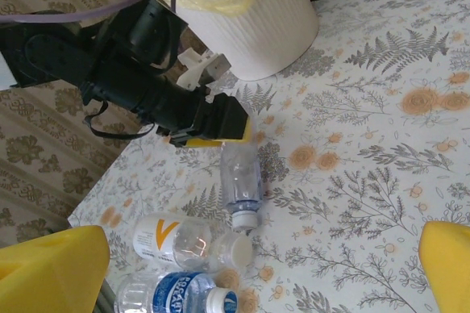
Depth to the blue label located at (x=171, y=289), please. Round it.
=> about 14 inches
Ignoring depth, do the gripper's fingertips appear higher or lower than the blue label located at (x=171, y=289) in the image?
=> higher
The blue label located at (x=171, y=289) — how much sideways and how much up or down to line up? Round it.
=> 4 inches left and 10 inches down
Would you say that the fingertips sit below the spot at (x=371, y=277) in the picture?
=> no
